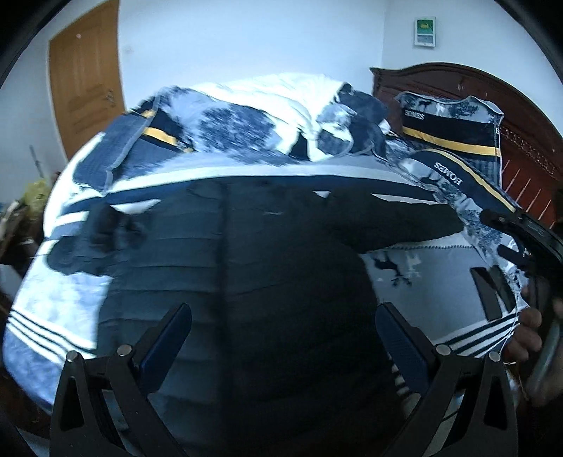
Input: In the actual world, the spot at column 317, row 187 is how far from the spot at column 240, row 114?
Output: 18.9 inches.
Input: Please estimate how far the spot at column 270, row 258 lies from the spot at column 269, row 220.
Output: 3.7 inches.
Input: Can you see whether the spot at column 317, row 187 or the spot at column 269, row 220 is farther from the camera?
Output: The spot at column 317, row 187.
Input: From the camera's point of view, which is nearer: the spot at column 151, row 248 or the spot at column 236, row 178?
Output: The spot at column 151, row 248.
Input: Estimate the camera's range to the spot at column 240, row 114.
Output: 31.3 inches.
